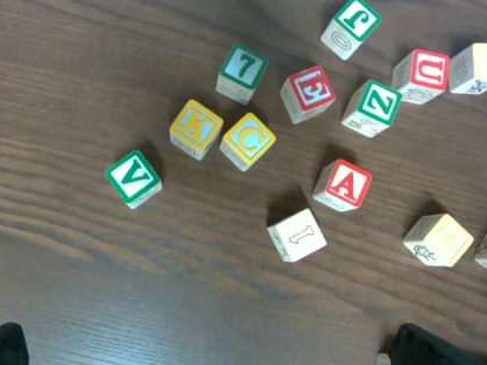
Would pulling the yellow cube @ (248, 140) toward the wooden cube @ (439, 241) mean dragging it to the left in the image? no
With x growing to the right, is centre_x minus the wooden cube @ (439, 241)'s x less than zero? yes
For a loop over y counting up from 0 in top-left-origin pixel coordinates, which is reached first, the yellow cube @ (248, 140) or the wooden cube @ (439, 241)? the yellow cube
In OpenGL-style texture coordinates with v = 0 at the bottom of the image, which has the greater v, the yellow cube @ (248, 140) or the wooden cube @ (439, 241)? the yellow cube
